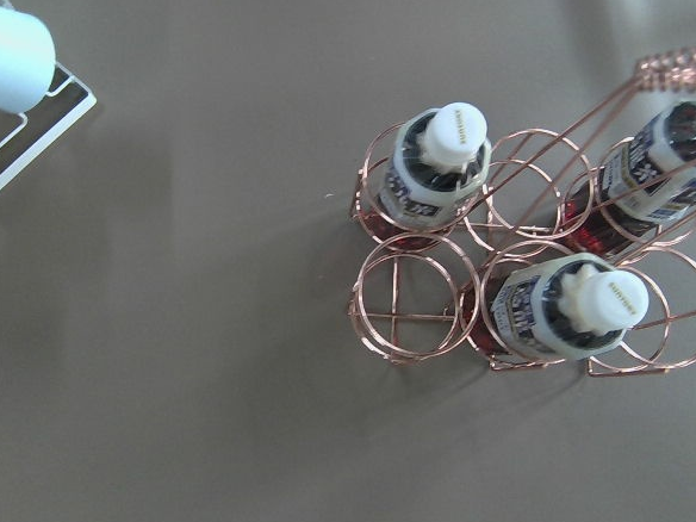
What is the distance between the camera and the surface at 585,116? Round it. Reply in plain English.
About 0.53 m from the camera.

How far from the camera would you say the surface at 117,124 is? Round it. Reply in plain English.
0.51 m or so.

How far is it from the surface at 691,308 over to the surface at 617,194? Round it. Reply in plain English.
approx 0.16 m

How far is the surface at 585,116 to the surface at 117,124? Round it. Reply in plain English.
About 0.44 m apart.

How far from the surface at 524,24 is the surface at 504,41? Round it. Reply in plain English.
Somewhere around 0.03 m.

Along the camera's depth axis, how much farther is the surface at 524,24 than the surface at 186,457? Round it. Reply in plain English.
My estimate is 0.12 m.

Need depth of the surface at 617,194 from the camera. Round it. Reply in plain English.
Looks like 0.44 m.

